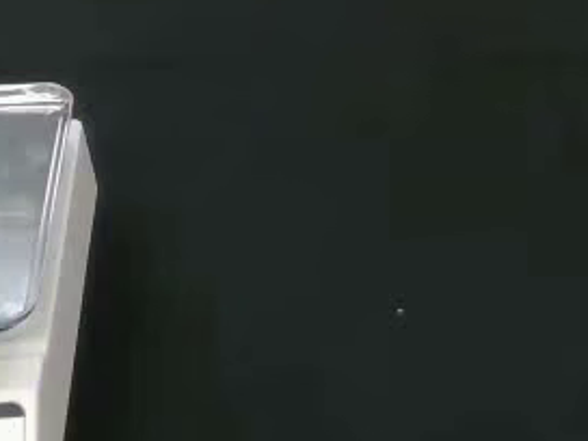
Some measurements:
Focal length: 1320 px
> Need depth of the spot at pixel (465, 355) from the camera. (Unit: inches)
25.0 in
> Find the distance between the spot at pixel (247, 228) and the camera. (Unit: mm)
702 mm
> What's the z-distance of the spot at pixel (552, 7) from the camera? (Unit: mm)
828 mm
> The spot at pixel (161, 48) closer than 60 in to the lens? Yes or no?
yes
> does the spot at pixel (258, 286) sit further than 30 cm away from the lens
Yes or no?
yes
